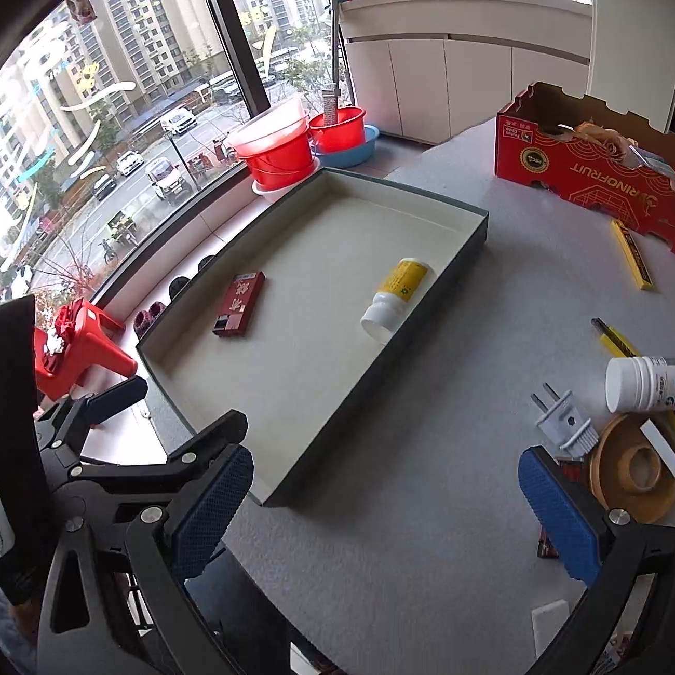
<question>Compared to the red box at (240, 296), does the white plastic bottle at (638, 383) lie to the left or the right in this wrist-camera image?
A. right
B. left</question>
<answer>A</answer>
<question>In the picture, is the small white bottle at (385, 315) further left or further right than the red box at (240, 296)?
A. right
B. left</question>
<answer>A</answer>
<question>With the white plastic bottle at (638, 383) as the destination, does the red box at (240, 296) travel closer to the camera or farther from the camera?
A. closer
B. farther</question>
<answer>A</answer>
